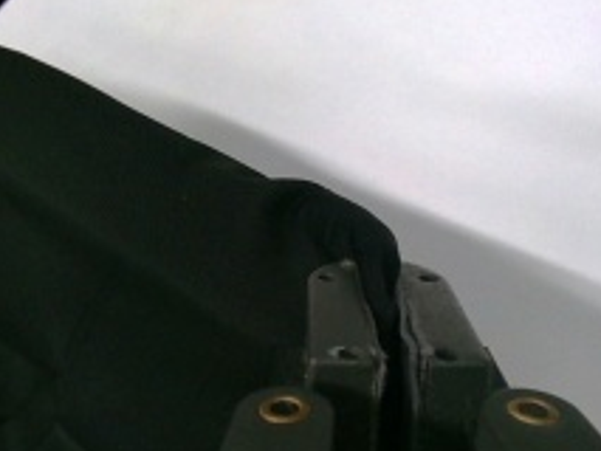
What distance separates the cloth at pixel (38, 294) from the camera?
184 mm

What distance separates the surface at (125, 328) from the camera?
172 mm

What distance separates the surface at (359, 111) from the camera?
212 mm

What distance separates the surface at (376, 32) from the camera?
233 mm

